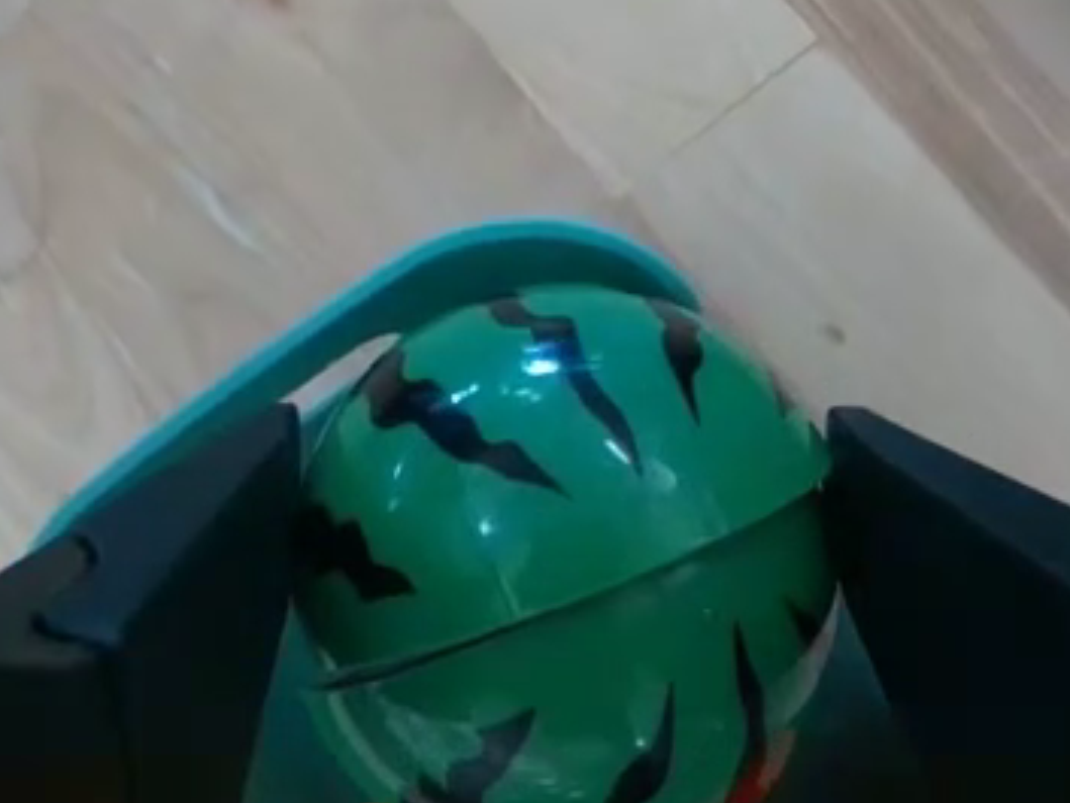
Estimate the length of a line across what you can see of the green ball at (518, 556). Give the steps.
Real size: about 4.8 cm
Opposite edges: (297, 559), (822, 553)
Apparent size = sqrt((822 - 297)^2 + (559 - 553)^2) = 525 px
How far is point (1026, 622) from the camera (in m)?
0.07
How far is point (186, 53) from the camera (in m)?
0.18
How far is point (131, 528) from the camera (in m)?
0.07
